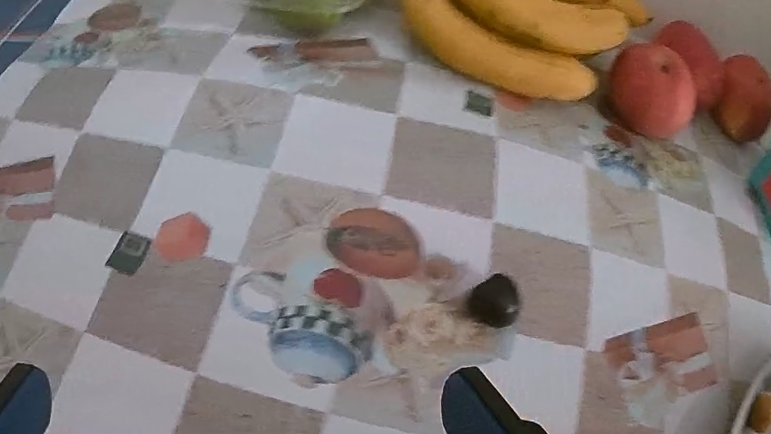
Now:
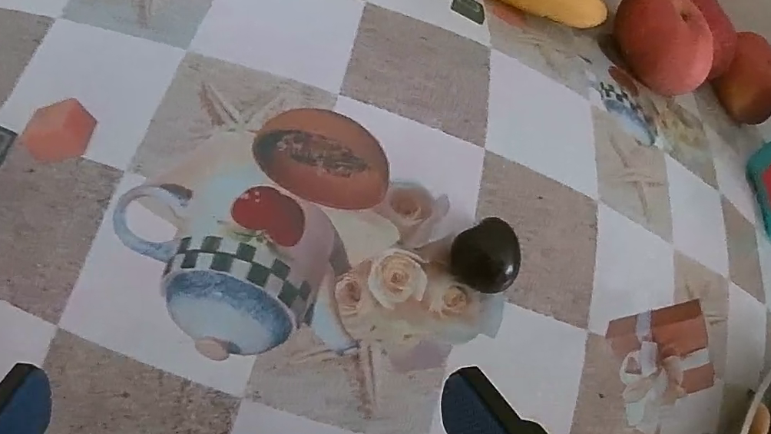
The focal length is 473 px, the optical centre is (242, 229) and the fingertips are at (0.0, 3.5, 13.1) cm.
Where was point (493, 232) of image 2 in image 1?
[496, 284]
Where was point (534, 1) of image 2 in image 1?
[532, 87]
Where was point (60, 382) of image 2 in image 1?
[198, 411]
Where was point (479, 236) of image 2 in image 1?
[486, 289]
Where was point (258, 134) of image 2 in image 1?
[327, 231]
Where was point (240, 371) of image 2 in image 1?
[325, 395]
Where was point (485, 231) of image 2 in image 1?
[491, 284]
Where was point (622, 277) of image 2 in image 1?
[615, 304]
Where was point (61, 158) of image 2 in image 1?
[187, 257]
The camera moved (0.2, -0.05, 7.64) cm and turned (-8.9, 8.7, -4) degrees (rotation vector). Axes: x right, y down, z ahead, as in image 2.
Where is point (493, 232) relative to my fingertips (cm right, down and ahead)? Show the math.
Match in image 1: (496, 284)
Lens distortion: too large to triangulate
Estimated depth ≈ 15.2 cm
Right of the camera ≈ 9.0 cm
Down from the camera ≈ 0.1 cm
Offset = (right, down, depth) - fingertips = (9.0, 0.1, 15.2) - (0.0, 3.5, 13.1) = (9.0, -3.4, 2.1) cm
If I closed now, would that point be between the fingertips? no
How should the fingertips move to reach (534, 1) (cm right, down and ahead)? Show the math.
Match in image 1: (532, 87)
Lens distortion: too large to triangulate
Estimated depth ≈ 20.3 cm
Right of the camera ≈ 16.3 cm
Down from the camera ≈ -12.7 cm
Offset = (right, down, depth) - fingertips = (16.3, -12.7, 20.3) - (0.0, 3.5, 13.1) = (16.3, -16.2, 7.2) cm
If I closed now, would that point be between the fingertips? no
